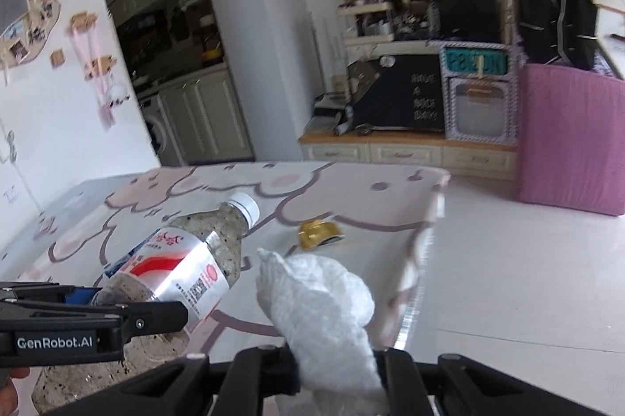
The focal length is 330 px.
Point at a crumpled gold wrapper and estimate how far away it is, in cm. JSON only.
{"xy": [321, 234], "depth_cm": 35.4}
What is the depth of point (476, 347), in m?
1.031
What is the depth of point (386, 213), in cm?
40.4
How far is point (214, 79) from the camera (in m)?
2.159
